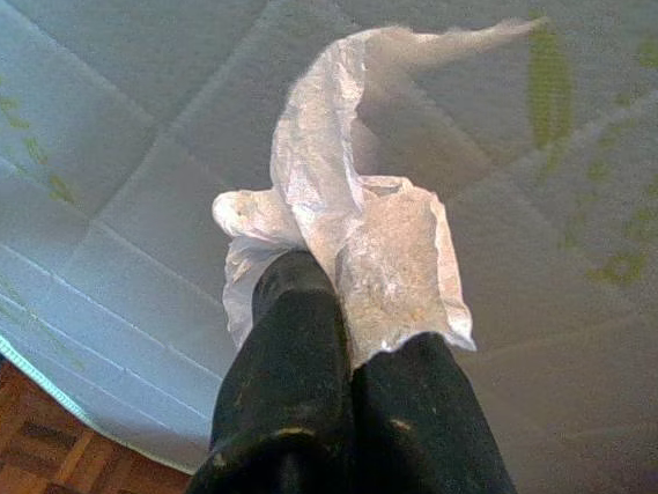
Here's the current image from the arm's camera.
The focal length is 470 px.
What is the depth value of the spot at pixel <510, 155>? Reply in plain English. The spot at pixel <510, 155> appears at a camera distance of 0.167 metres.
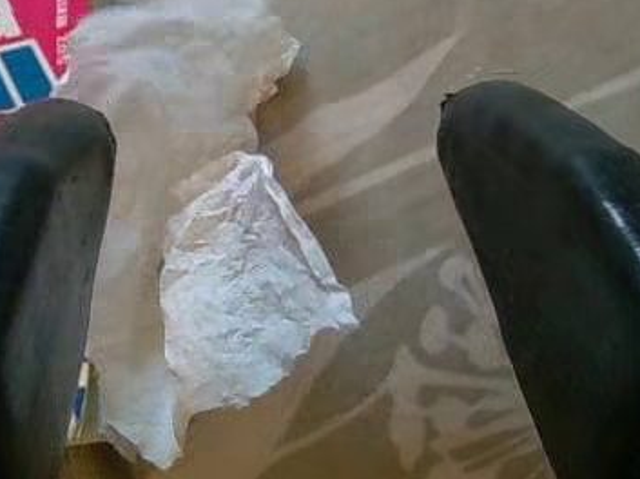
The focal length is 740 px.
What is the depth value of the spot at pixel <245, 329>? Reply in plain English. The spot at pixel <245, 329> appears at a camera distance of 0.129 metres.
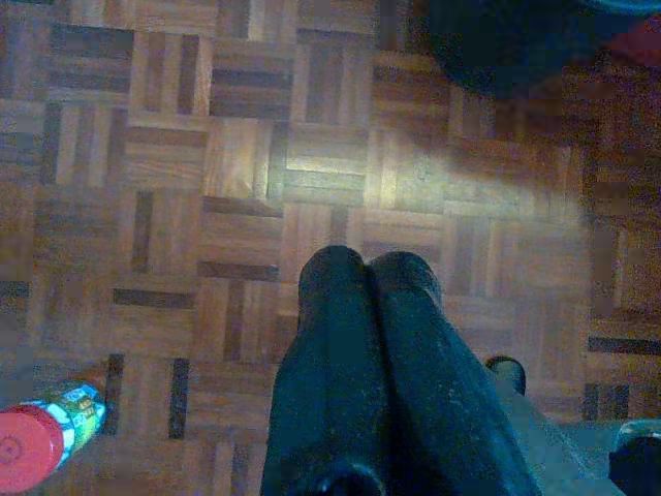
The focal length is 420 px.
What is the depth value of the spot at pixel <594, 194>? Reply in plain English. The spot at pixel <594, 194> appears at a camera distance of 0.663 metres.
